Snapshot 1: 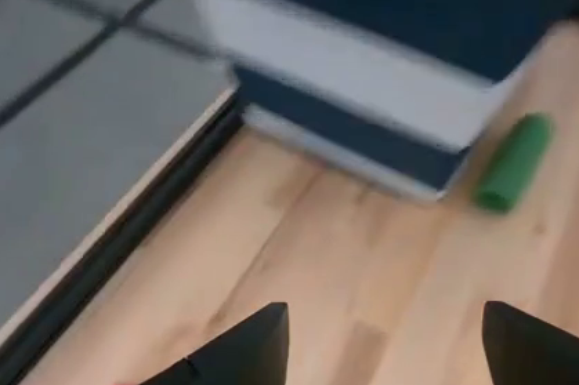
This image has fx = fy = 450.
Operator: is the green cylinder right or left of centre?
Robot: Right.
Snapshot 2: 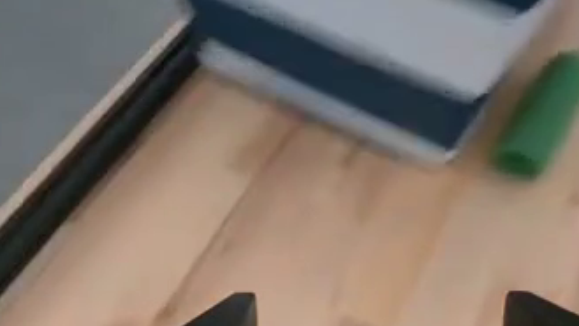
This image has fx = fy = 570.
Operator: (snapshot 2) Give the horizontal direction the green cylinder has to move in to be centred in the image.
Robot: Left.
